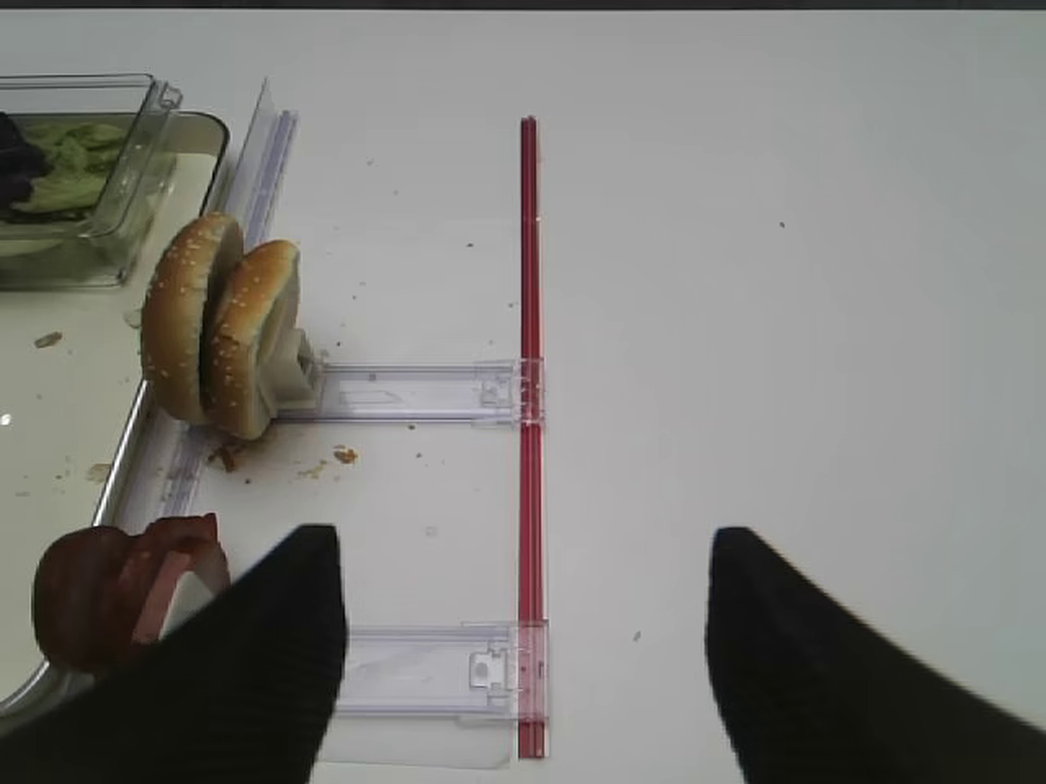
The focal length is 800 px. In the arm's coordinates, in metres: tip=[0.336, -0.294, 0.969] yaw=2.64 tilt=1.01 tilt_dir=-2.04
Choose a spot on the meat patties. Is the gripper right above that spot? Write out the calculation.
Meat patties: at (108, 588)
Spot straight below the gripper: below the image
Offset right in the image: about -0.157 m
Offset up in the image: about 0.063 m
Image right, in the arm's axes = (cos(yaw), sin(yaw)) = (cos(2.64), sin(2.64)) = (-0.877, 0.481)
Image up, in the arm's axes = (-sin(yaw), cos(yaw)) = (-0.481, -0.877)
Move = offset right * image right + offset up * image up = -0.157 * (-0.877, 0.481) + 0.063 * (-0.481, -0.877) = (0.107, -0.131) m
New position = tip + move = (0.336, -0.294) + (0.107, -0.131) = (0.443, -0.425) m
Length of the move = sqrt(0.107^2 + (-0.131)^2) = 0.169 m
Lined up (within 0.02 m)? 0.169 >= 0.02, so no
